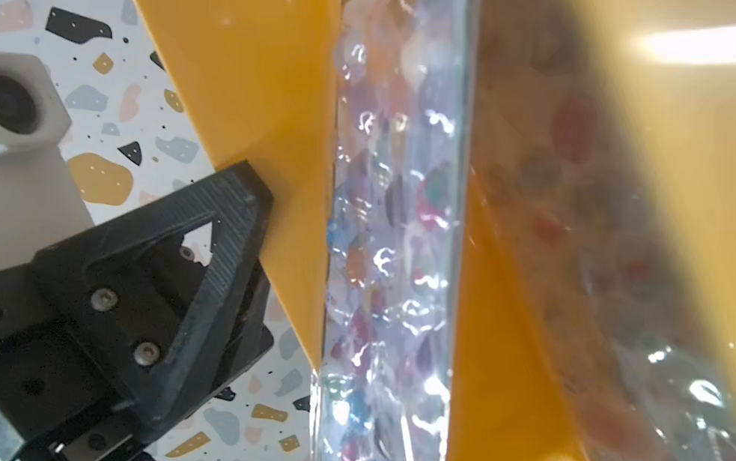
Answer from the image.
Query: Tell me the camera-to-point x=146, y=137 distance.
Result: 62.2 cm
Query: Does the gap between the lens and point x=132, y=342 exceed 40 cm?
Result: no
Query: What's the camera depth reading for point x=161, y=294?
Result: 17.8 cm
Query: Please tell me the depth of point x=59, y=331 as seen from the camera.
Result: 17.0 cm
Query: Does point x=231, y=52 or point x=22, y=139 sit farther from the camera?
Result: point x=22, y=139
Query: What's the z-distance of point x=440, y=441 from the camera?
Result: 7.6 cm
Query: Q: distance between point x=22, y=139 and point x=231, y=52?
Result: 8.9 cm
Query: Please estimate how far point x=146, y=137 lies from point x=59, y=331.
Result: 49.4 cm
